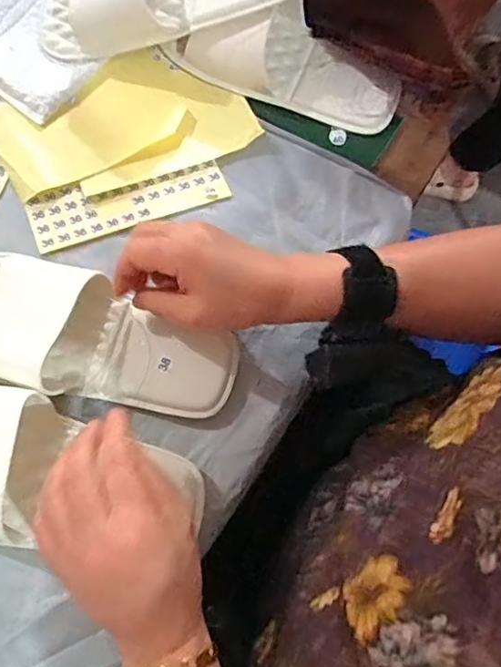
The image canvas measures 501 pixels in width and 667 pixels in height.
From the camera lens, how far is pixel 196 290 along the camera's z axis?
1.223 ft

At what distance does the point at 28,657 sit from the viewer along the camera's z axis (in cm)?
36.0

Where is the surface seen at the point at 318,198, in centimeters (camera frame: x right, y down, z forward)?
(5.6, -12.1, 50.4)

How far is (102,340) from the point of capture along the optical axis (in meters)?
0.416

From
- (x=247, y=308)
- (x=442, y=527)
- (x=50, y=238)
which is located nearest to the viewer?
(x=442, y=527)

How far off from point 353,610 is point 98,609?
13.9cm

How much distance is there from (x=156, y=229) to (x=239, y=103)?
0.655ft

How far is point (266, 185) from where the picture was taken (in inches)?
19.41

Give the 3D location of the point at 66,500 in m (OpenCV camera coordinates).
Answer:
(-0.106, 0.095, 0.312)

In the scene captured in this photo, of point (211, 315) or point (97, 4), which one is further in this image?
point (97, 4)

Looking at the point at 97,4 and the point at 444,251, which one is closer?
the point at 444,251

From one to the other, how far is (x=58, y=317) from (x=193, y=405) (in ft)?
0.390

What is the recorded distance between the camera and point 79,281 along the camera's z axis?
0.409 meters

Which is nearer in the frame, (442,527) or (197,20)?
(442,527)

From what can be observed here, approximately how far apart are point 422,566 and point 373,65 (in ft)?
1.403

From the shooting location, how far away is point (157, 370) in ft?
1.365

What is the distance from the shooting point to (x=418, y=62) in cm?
48.6

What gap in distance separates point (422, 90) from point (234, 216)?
0.641 feet

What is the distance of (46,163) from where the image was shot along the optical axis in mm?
458

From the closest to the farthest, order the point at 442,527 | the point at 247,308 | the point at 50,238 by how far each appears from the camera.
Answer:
the point at 442,527 → the point at 247,308 → the point at 50,238

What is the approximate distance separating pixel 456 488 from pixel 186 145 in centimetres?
34.9

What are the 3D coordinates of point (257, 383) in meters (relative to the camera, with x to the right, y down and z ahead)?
(0.002, 0.037, 0.442)

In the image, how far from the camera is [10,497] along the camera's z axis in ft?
1.217
